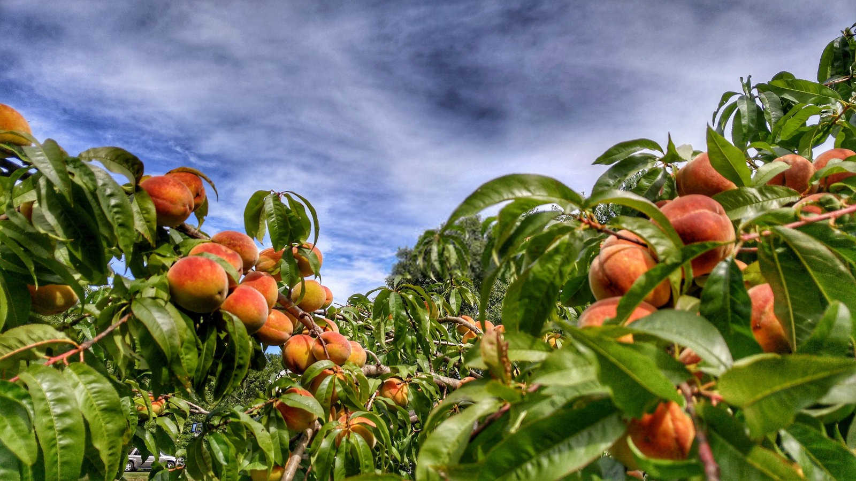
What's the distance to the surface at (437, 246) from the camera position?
481 millimetres.
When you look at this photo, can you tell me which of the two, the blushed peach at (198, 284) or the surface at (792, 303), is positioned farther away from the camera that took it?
The blushed peach at (198, 284).
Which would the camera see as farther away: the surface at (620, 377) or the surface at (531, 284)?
The surface at (531, 284).
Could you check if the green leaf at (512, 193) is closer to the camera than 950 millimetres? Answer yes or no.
Yes.
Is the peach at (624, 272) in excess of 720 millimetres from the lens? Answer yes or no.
No.
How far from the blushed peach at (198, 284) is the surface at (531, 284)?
432 millimetres.
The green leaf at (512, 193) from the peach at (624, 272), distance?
126 millimetres.
